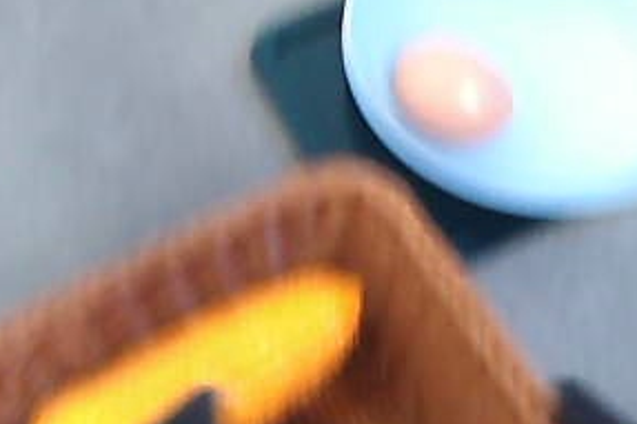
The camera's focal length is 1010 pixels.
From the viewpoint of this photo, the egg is 18.7 inches away.
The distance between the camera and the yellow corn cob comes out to 15.2 inches.
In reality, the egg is 1.9 inches wide.
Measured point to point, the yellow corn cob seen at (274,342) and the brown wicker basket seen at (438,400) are 2.8 inches apart.
